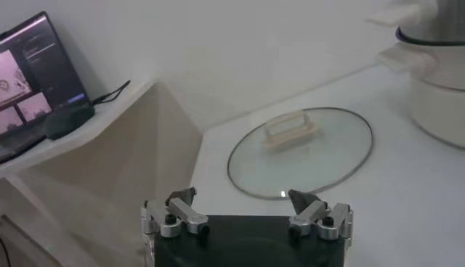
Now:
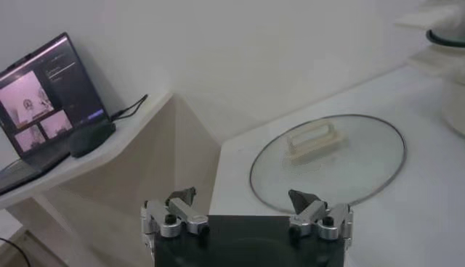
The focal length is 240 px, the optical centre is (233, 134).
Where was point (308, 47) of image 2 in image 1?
[291, 40]
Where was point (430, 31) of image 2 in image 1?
[399, 29]
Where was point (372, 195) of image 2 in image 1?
[338, 182]
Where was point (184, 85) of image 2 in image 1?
[168, 73]
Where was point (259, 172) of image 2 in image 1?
[237, 160]
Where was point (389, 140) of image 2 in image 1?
[359, 132]
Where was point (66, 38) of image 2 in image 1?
[45, 18]
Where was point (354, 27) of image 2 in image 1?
[336, 23]
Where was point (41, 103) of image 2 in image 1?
[17, 84]
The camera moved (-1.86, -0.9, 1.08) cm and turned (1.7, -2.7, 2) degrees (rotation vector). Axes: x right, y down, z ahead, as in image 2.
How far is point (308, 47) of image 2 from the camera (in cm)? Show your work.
Same point in image 1: (291, 40)
Lens distortion: small
Without the rotation = (291, 40) rotated by (-1.7, 2.7, -2) degrees = (299, 45)
Parallax in x = 299 − 308 = -9 px, too small to triangulate
Estimated depth ≈ 59.4 cm
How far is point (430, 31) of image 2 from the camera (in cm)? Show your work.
Same point in image 1: (399, 29)
Lens distortion: small
Without the rotation = (399, 29) rotated by (-1.7, 2.7, -2) degrees = (410, 28)
Parallax in x = 410 − 430 = -20 px
Pixels from centre = 410 − 233 = 177 px
Depth = (focal length × move right − pixels from centre × move ahead) ÷ parallax = (240 × (-1.86) − 177 × 1.08) ÷ (-20) = (-446.4 − 191.16) ÷ (-20) = -637.56 ÷ (-20) = 31.9 cm
